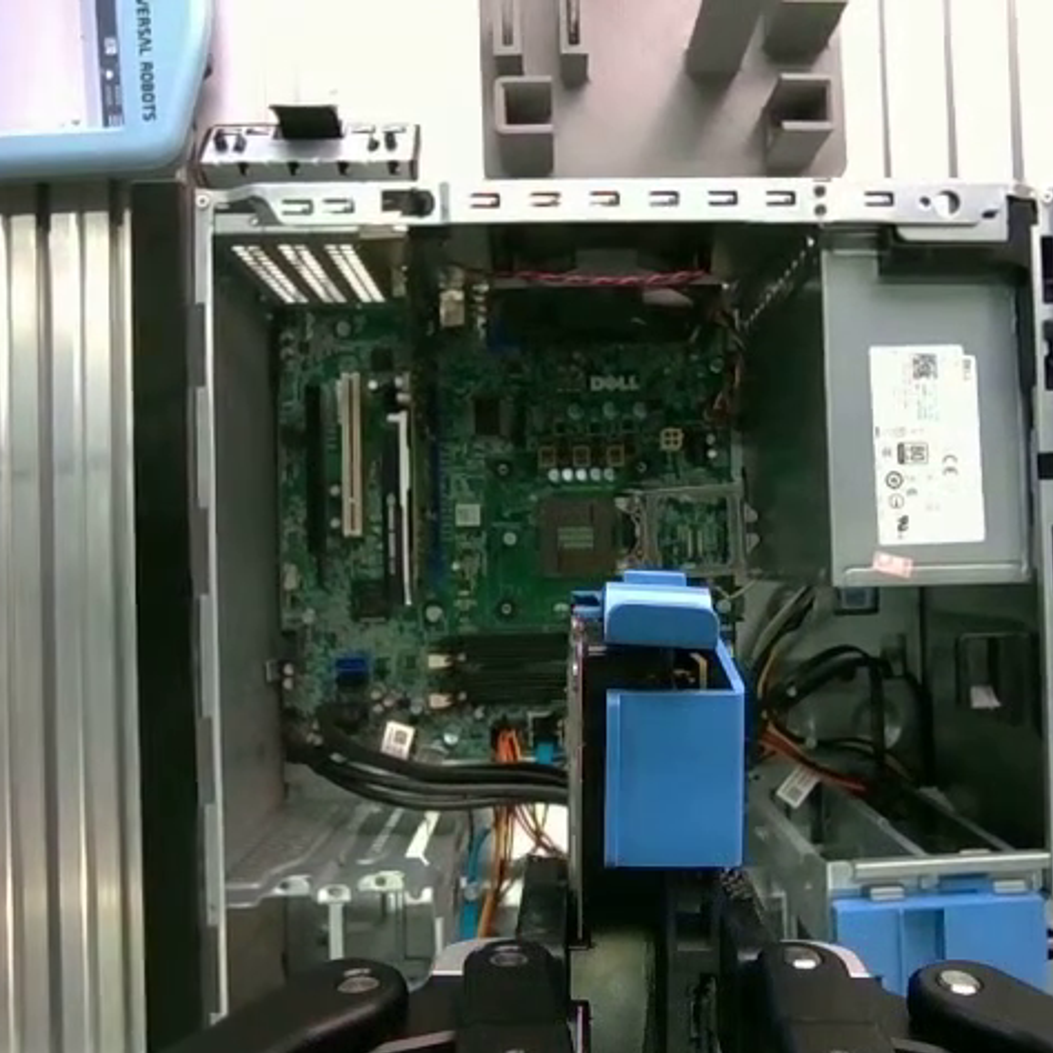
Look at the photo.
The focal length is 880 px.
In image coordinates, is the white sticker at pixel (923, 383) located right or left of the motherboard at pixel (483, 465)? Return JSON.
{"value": "right"}
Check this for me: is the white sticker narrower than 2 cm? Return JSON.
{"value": false}
